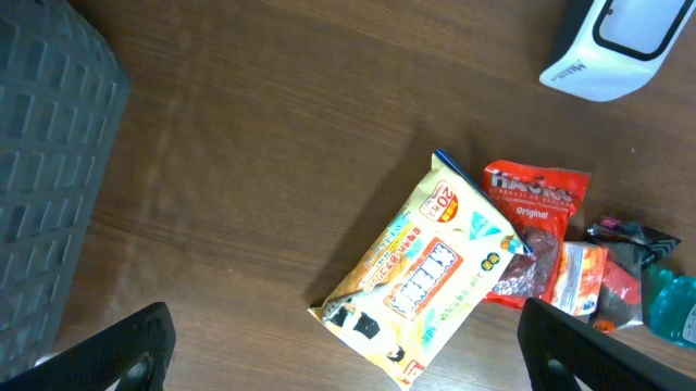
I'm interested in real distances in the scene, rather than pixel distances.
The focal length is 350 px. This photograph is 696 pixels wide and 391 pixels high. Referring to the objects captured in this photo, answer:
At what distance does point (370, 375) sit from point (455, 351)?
0.322 feet

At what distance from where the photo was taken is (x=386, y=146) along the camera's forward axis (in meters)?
0.378

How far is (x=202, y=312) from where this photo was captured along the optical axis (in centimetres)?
36.6

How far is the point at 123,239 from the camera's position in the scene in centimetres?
35.7

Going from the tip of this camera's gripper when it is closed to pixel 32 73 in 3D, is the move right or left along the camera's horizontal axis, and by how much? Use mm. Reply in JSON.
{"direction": "left", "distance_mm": 188}

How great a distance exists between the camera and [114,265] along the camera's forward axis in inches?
14.04

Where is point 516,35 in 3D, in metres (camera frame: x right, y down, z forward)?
(0.185, -0.179, 0.388)

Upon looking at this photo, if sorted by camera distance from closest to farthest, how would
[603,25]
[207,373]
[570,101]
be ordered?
[603,25] → [207,373] → [570,101]

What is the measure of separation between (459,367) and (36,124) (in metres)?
0.436

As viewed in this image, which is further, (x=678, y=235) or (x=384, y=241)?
(x=678, y=235)

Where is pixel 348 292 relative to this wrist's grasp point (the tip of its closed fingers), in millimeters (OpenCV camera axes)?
(1, 61, 253)

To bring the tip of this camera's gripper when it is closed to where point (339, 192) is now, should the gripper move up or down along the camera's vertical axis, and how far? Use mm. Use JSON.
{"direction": "up", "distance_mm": 37}

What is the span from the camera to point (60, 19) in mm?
227

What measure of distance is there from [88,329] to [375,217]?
1.036ft

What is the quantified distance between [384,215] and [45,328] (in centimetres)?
33.9

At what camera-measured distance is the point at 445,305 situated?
350 mm

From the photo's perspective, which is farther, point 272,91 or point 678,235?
point 678,235

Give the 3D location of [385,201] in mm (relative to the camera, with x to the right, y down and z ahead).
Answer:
(39, 6, 380)

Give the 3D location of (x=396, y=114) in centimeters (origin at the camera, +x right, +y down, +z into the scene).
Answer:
(5.1, -8.8, 37.8)

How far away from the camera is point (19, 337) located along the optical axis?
27.8 cm

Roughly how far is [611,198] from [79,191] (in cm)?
54.7

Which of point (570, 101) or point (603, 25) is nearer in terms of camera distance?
point (603, 25)

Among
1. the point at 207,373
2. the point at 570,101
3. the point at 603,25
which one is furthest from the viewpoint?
the point at 570,101

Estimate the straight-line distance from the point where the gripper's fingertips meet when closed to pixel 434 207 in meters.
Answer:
0.261

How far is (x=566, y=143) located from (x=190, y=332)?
1.503 feet

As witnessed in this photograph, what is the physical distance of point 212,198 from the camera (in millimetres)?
364

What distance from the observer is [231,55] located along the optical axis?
362 mm
